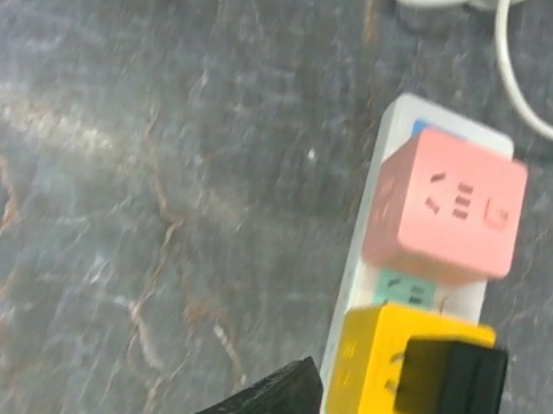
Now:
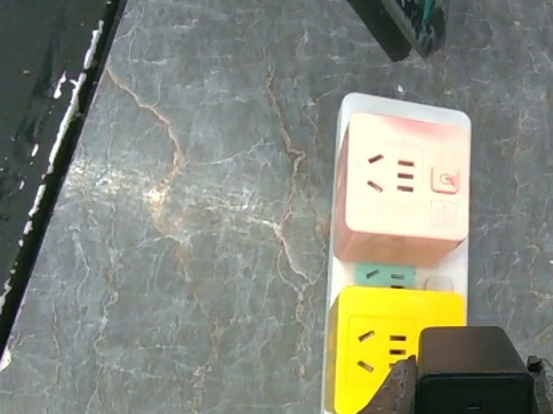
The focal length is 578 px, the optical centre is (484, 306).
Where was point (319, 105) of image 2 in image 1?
[208, 164]
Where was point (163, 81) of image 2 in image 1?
[2, 111]
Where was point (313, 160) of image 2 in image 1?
[192, 229]
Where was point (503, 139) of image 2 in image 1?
hidden
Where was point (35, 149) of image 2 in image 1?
out of view
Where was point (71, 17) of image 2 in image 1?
out of view
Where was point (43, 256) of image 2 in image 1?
out of view
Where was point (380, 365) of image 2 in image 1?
out of view
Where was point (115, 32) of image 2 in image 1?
out of view
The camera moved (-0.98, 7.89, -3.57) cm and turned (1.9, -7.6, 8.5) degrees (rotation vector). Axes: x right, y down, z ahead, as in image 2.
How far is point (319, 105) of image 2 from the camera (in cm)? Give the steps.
Same point in image 1: (208, 164)
Lens distortion: small
Corrected for the turn = (208, 164) rotated by (-1.9, 7.6, -8.5) degrees = (283, 225)
Parallax in y = 225 - 105 = 120 px
Pixels from centre = 225 - 306 = -81 px
Depth = (focal length · move down - pixels from centre · move ahead) / parallax = (578 · 7.89 - (-81) · (-3.57)) / 120 = (4560.42 - 289.17) / 120 = 4271.25 / 120 = 35.6 cm
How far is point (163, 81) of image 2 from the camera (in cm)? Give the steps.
Same point in image 1: (2, 111)
Lens distortion: too large to triangulate
Estimated depth ≈ 32.5 cm
